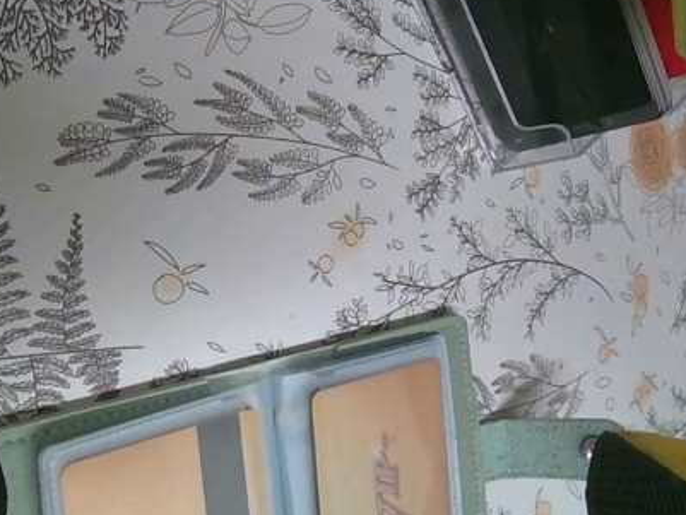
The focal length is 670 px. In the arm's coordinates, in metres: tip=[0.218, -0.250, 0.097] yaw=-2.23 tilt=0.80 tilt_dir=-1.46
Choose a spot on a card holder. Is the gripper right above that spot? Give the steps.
Card holder: pixel (259, 495)
Where the gripper would land: (88, 385)
Offset right in the picture ≈ 0.043 m
Offset up in the picture ≈ -0.033 m
Picture right, in the arm's axes = (cos(yaw), sin(yaw)) = (cos(-2.23), sin(-2.23)) = (-0.612, -0.790)
Picture up, in the arm's axes = (-sin(yaw), cos(yaw)) = (0.790, -0.612)
Move = offset right × picture right + offset up × picture up = 0.043 × (-0.612, -0.790) + (-0.033) × (0.790, -0.612) = (-0.052, -0.014) m
Target = tip + move = (0.218, -0.250) + (-0.052, -0.014) = (0.166, -0.264) m
Distance to move = √((-0.052)² + (-0.014)²) = 0.054 m
Lined up (within 0.02 m)? 0.054 ≥ 0.02, so no
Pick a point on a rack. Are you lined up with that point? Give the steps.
Rack: pixel (507, 144)
Where the gripper would land: (88, 385)
Offset right in the picture ≈ 0.152 m
Offset up in the picture ≈ 0.072 m
Picture right, in the arm's axes = (cos(yaw), sin(yaw)) = (cos(-2.23), sin(-2.23)) = (-0.612, -0.790)
Picture up, in the arm's axes = (-sin(yaw), cos(yaw)) = (0.790, -0.612)
Move = offset right × picture right + offset up × picture up = 0.152 × (-0.612, -0.790) + 0.072 × (0.790, -0.612) = (-0.036, -0.164) m
Target = tip + move = (0.218, -0.250) + (-0.036, -0.164) = (0.182, -0.414) m
Distance to move = √((-0.036)² + (-0.164)²) = 0.168 m
Lined up (within 0.02 m)? 0.168 ≥ 0.02, so no
